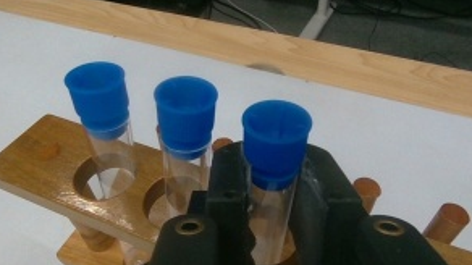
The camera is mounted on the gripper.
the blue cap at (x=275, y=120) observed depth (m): 0.074
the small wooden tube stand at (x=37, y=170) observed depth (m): 0.128
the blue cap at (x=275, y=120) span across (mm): 13
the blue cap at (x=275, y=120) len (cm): 2.0
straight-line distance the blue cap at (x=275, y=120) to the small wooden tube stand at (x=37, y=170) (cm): 9.8
